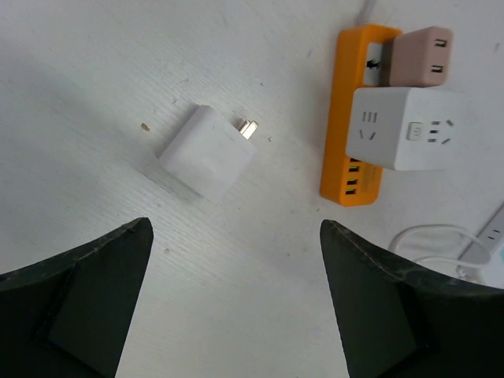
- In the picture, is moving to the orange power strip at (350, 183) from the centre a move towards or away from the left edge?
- Away from.
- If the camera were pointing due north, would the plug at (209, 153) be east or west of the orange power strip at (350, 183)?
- West.
